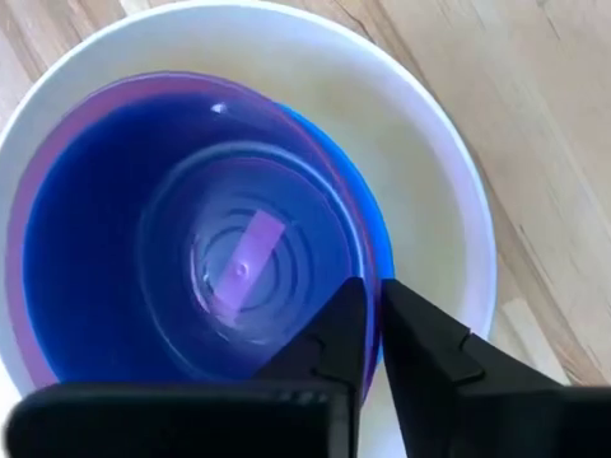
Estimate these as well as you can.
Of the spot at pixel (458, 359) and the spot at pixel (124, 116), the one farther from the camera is the spot at pixel (124, 116).
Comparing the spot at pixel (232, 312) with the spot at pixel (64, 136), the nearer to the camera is the spot at pixel (64, 136).
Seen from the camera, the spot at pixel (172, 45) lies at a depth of thirteen centimetres.
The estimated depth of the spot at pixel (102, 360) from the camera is fourteen centimetres.
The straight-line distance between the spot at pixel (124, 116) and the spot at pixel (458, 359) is eleven centimetres.
